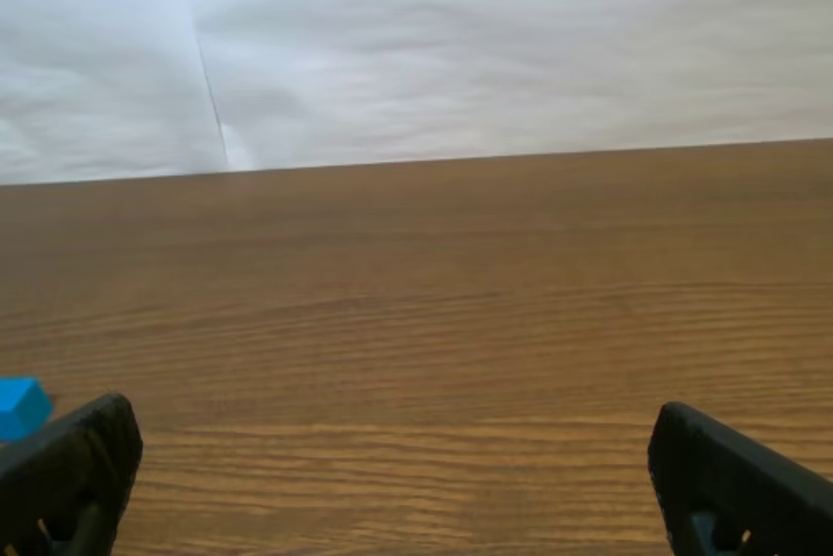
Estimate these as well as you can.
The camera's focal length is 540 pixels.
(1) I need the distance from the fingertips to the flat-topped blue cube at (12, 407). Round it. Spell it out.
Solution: Twelve inches
